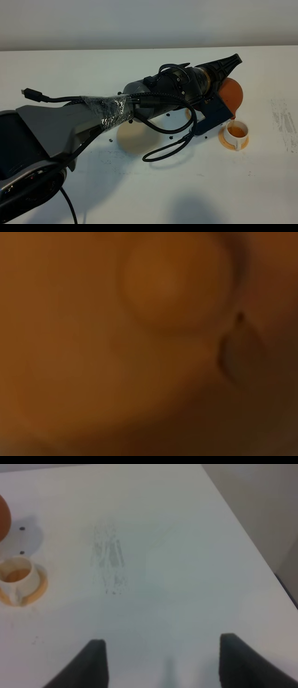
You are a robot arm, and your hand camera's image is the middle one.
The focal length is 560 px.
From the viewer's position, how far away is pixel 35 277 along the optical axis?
8.3 cm

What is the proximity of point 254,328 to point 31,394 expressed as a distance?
0.035m

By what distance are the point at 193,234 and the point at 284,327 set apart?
0.020 m

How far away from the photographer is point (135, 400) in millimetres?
86

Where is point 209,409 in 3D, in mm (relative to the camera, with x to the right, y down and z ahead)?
(9, 10, 88)

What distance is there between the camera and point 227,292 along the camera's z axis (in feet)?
0.272

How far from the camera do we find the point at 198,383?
8.7cm

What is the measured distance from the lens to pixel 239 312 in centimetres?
8.5

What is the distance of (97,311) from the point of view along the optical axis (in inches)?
3.30

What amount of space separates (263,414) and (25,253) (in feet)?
0.146

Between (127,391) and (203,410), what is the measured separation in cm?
1.2

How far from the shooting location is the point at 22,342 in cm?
8.5

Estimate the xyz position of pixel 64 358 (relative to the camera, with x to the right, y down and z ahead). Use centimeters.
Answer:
(-1.3, 0.2, 8.5)

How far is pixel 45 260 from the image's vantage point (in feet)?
0.270

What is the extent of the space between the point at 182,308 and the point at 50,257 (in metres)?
0.021

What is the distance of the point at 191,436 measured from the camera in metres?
0.089

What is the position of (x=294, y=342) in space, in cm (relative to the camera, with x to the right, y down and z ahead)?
(2.2, 0.0, 8.8)

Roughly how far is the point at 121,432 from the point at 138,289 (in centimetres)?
2.3
